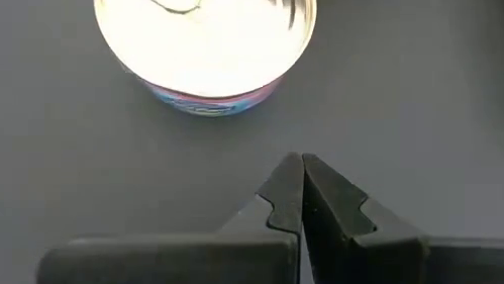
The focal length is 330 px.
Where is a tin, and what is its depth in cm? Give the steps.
Location: (206, 17)
Edge pixels: (98, 20), (314, 20)
Apparent size = 314 - 98 = 216 px
Real size ≈ 7.8 cm
Depth = focal length · real size / apparent size = 330 · 7.8 / 216 = 11.9 cm
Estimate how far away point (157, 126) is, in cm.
16.1
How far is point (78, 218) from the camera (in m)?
0.145
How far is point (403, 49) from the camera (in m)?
0.194
